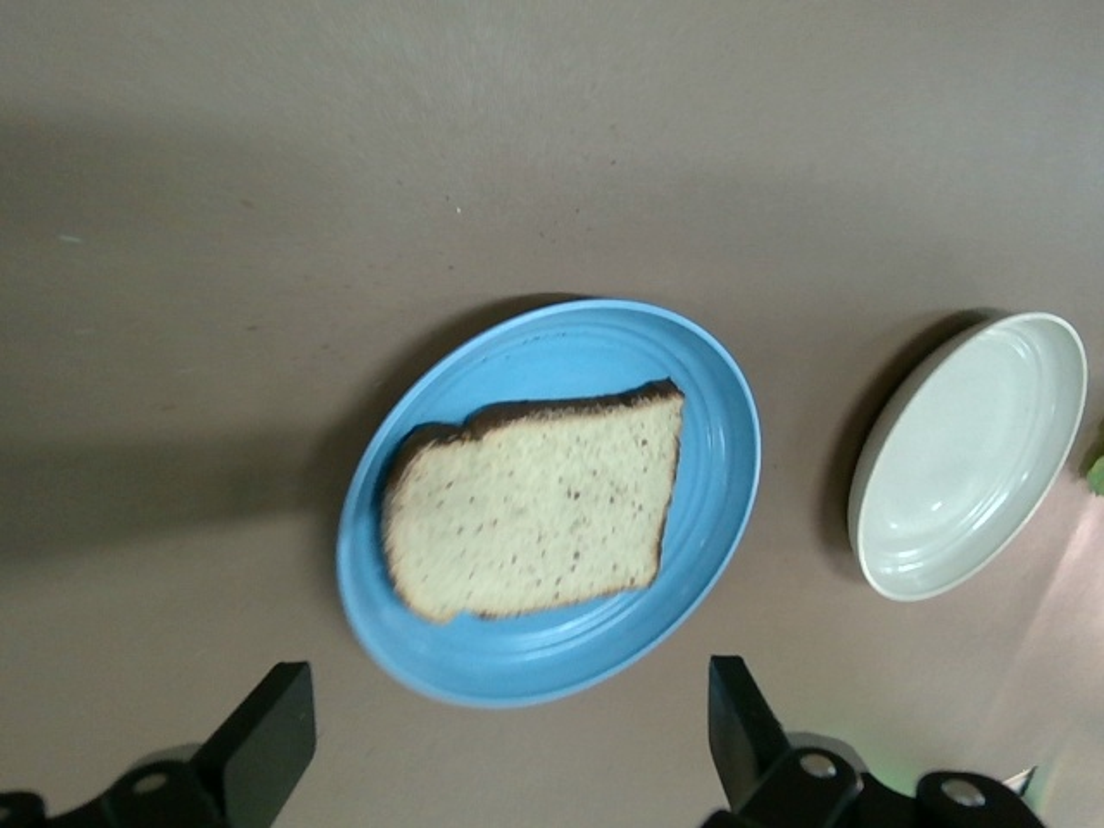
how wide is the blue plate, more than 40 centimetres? no
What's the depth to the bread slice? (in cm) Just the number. 28.4
